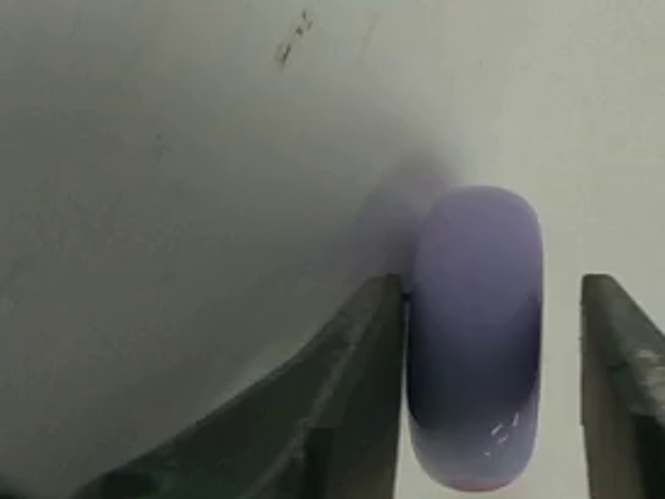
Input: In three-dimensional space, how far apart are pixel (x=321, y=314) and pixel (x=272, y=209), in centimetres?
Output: 2.1
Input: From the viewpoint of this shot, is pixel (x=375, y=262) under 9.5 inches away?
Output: yes
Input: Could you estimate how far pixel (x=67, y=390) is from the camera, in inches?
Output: 4.8
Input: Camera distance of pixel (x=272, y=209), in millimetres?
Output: 143
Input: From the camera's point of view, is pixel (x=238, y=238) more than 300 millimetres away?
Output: no
